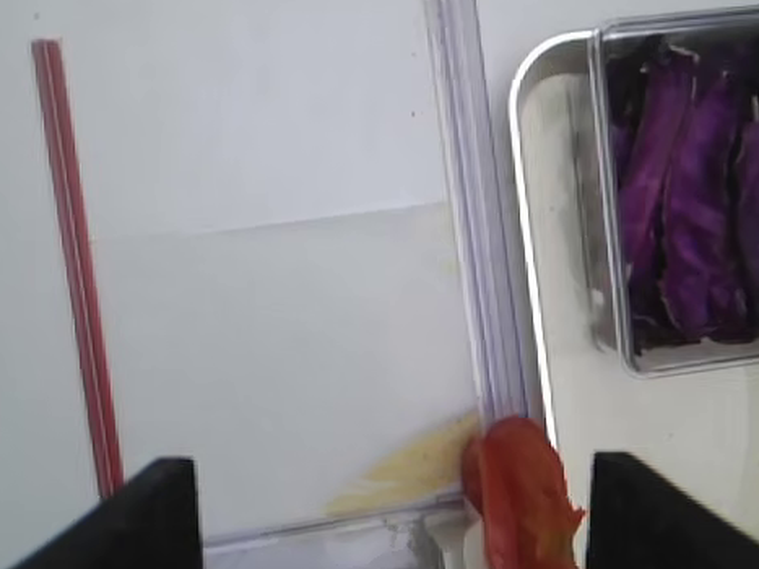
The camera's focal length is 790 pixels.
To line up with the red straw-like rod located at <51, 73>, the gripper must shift left.
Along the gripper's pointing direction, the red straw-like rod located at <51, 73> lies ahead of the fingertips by 0.239m.
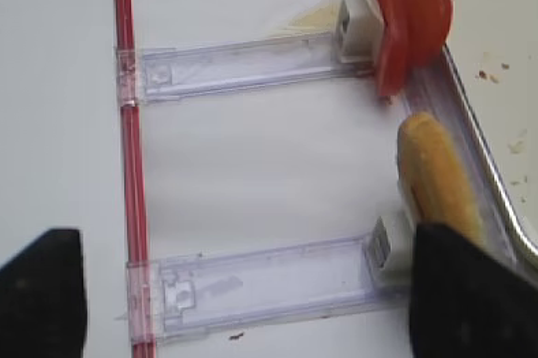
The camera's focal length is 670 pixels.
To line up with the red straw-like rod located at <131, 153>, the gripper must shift left.
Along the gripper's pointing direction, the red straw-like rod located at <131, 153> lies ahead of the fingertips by 0.239m.
